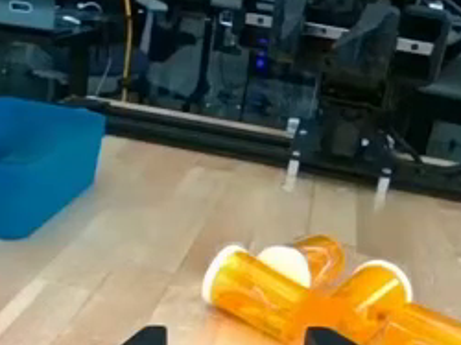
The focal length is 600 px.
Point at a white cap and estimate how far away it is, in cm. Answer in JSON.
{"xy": [279, 257], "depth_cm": 41.8}
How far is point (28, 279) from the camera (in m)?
0.448
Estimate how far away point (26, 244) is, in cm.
50.0
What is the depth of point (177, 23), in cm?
289.6
